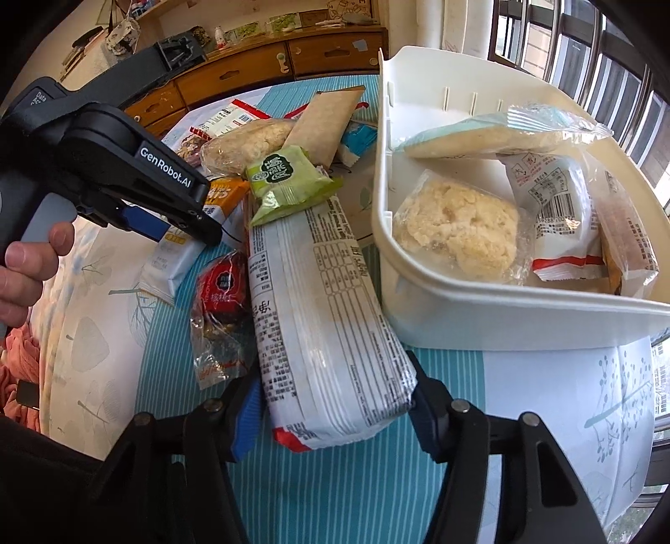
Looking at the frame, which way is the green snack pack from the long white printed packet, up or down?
up

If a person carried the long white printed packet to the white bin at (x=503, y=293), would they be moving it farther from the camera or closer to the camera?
closer

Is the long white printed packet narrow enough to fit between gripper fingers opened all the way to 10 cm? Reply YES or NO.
YES

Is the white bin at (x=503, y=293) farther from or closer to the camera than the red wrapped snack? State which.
closer

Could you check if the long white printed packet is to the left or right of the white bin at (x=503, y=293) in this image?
left

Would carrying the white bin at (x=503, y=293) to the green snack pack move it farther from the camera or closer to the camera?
farther

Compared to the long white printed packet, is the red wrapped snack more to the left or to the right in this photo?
left

